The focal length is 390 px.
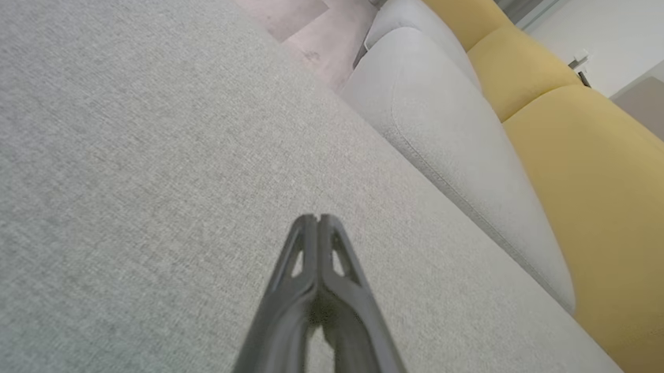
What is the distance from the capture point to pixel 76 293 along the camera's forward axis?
121 mm

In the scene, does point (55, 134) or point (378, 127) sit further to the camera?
point (378, 127)

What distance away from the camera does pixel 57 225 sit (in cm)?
12.9

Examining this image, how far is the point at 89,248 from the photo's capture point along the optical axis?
0.132 meters

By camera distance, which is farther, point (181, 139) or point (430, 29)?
point (430, 29)

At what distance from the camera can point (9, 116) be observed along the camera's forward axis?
140 mm

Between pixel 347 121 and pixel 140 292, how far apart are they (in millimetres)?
266

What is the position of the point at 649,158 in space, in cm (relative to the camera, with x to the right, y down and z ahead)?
(79.4, -7.1, 97.7)

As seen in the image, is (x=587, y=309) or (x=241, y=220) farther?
(x=587, y=309)

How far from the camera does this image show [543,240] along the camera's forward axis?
0.758 meters

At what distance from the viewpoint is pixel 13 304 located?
0.108 metres

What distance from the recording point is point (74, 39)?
18.7 cm

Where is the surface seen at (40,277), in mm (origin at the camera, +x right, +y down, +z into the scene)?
(-93, 29, 117)

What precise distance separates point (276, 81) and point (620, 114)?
131.2 centimetres

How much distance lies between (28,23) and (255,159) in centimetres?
12.7

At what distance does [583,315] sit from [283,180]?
83.1cm

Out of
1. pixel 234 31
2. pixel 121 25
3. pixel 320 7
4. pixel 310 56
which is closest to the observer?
pixel 121 25

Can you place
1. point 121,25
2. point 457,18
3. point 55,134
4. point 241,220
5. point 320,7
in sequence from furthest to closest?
point 457,18
point 320,7
point 121,25
point 241,220
point 55,134

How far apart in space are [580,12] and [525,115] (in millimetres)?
1586

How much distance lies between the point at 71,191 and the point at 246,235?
0.247ft

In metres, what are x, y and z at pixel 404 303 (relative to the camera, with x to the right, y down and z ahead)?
(0.044, 0.072, 0.235)

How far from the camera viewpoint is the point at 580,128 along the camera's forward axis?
4.076 ft

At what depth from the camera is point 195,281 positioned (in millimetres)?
152
